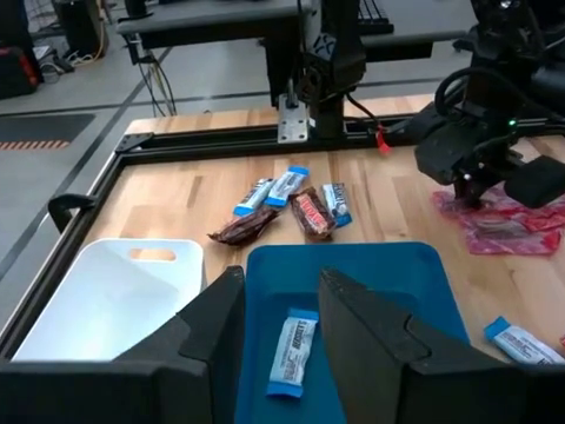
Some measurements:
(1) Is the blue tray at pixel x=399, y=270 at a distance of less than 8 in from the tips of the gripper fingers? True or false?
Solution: False.
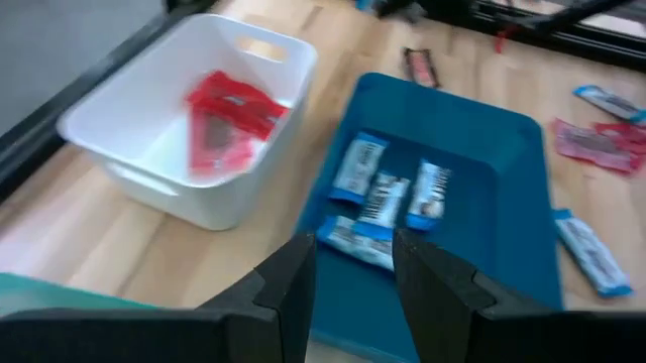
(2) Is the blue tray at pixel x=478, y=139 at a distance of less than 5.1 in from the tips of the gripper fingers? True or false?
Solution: False.
